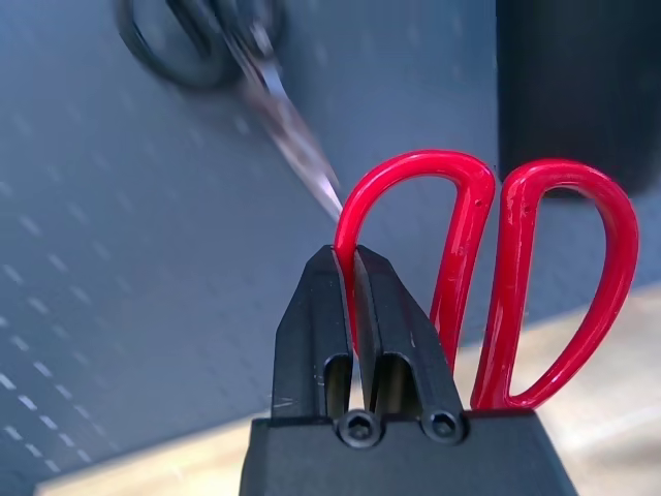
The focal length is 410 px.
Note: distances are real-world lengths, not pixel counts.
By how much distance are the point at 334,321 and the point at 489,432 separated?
40 mm

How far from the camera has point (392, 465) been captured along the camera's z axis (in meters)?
0.060

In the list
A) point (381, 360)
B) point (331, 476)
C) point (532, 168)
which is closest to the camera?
point (331, 476)

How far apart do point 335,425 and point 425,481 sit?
1.5 cm

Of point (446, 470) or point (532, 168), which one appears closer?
point (446, 470)

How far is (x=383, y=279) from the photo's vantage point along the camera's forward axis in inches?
4.24

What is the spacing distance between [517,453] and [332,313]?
0.154ft

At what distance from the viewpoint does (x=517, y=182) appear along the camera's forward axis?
0.116 metres

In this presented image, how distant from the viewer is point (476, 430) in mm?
65

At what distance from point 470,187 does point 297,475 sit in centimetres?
9.3

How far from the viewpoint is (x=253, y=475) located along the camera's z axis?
0.196 feet

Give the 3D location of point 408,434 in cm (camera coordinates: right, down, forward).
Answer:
(1.2, 2.9, 6.4)

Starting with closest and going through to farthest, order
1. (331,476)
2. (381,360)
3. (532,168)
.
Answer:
(331,476) < (381,360) < (532,168)

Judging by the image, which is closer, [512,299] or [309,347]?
[309,347]

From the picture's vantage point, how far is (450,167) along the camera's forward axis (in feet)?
0.399

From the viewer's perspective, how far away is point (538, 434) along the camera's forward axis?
65 mm

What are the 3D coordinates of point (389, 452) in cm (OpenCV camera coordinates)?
(0.9, 3.1, 6.2)

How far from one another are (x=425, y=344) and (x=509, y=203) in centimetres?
5.6

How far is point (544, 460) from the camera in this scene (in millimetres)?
61

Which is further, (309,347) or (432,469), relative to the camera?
(309,347)

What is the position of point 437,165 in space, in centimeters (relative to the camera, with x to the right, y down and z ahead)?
(3.2, -2.5, 12.2)

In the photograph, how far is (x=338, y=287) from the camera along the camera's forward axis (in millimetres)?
105

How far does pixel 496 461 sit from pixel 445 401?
14 mm
